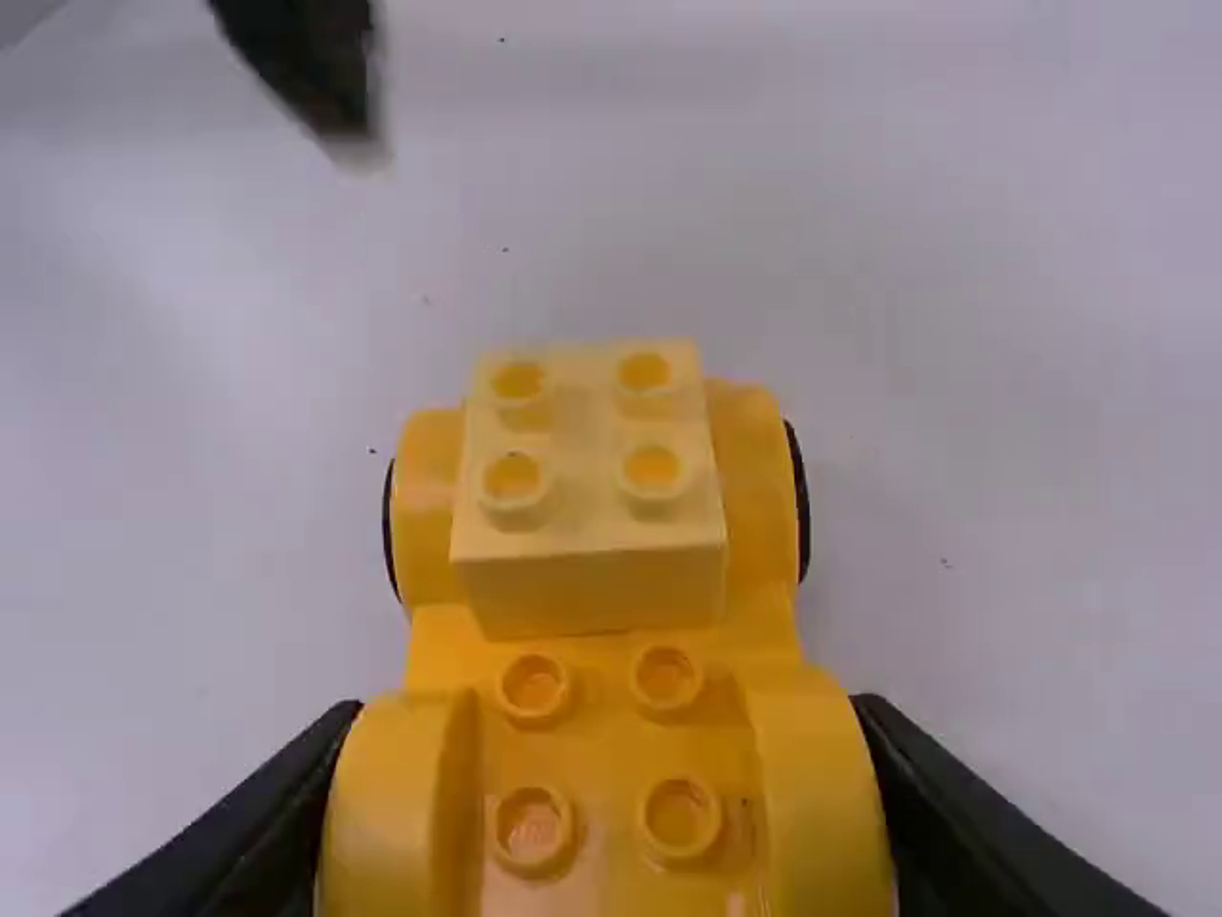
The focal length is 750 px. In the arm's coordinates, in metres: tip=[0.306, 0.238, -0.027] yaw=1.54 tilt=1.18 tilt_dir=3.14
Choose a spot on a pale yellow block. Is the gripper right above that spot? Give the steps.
Pale yellow block: pixel (589, 488)
Where the gripper would land: (618, 741)
Error right in the picture ≈ 0.000 m
Error up in the picture ≈ 0.014 m
Picture right, in the arm's axes = (cos(yaw), sin(yaw)) = (cos(1.54), sin(1.54)) = (0.031, 1.000)
Picture up, in the arm's axes = (-sin(yaw), cos(yaw)) = (-1.000, 0.031)
Move = error right × picture right + error up × picture up = 0.000 × (0.031, 1.000) + 0.014 × (-1.000, 0.031) = (-0.014, 0.000) m
Target = tip + move = (0.306, 0.238) + (-0.014, 0.000) = (0.292, 0.238) m
Length of the move = √((-0.014)² + 0.000²) = 0.014 m
Lined up (within 0.02 m)? 0.014 < 0.02, so yes
